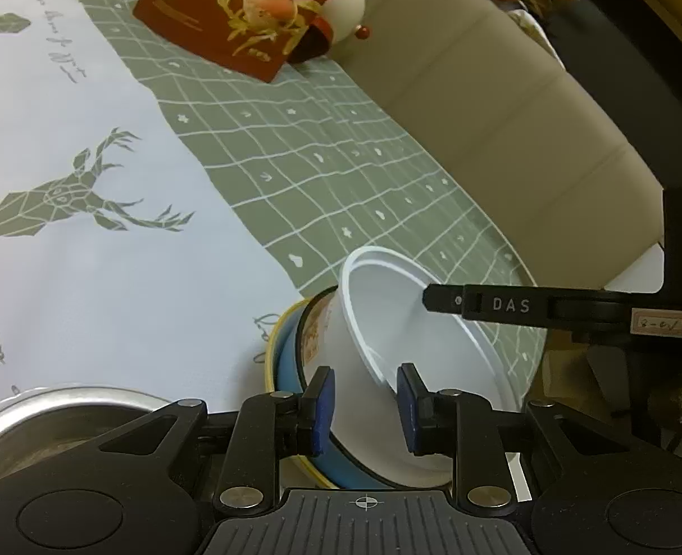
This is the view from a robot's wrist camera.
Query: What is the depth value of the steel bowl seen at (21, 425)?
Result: approx. 116 millimeters
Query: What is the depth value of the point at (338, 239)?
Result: approx. 401 millimeters
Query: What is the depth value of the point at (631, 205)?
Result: approx. 573 millimeters
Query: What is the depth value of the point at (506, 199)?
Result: approx. 693 millimeters
